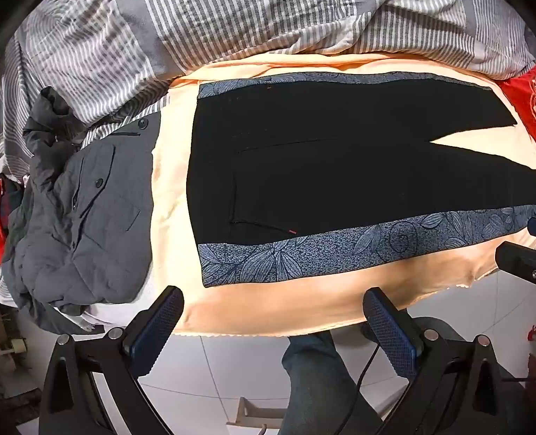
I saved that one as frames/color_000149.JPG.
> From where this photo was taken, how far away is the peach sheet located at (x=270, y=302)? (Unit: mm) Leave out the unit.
279
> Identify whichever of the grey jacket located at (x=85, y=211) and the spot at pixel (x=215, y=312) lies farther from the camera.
grey jacket located at (x=85, y=211)
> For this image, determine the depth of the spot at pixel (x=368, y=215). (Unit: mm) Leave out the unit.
262
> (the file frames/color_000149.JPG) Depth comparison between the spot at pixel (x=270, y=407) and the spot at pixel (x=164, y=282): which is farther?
spot at pixel (x=270, y=407)
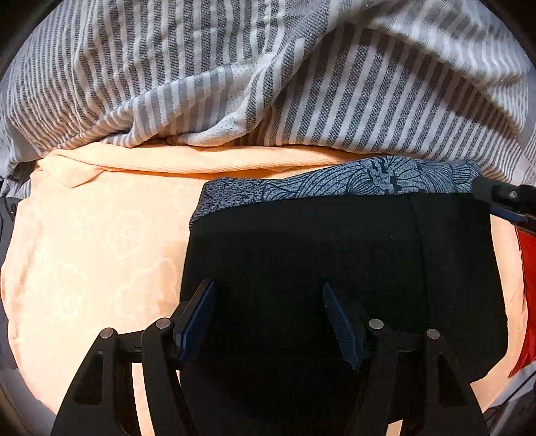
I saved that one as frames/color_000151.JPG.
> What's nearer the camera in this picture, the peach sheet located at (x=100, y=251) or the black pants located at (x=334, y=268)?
black pants
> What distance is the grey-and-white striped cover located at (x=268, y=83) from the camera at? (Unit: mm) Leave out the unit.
125
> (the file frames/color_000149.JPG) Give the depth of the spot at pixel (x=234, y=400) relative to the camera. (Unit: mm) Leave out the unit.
656
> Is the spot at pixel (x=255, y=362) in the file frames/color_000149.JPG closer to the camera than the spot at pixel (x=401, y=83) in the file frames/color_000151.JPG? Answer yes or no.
No
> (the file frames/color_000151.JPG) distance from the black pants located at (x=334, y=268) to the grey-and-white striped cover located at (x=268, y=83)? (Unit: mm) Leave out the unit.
133
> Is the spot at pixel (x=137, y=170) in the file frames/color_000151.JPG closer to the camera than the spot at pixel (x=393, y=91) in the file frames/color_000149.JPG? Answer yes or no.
Yes
